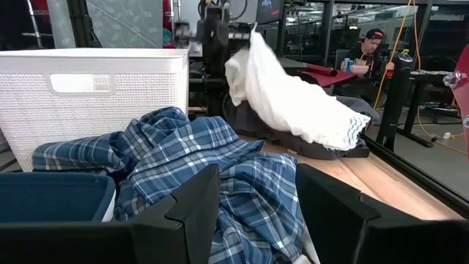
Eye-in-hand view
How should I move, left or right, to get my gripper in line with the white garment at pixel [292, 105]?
Right.

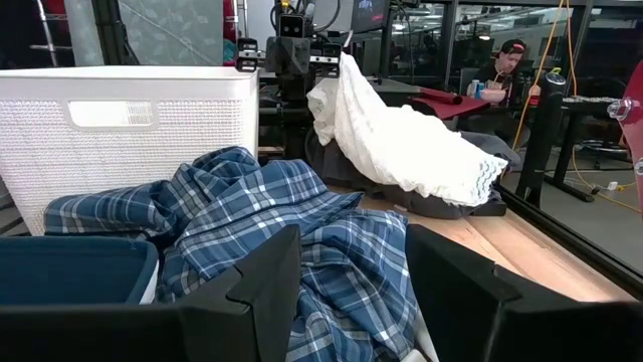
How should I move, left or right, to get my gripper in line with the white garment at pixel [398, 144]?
Right.

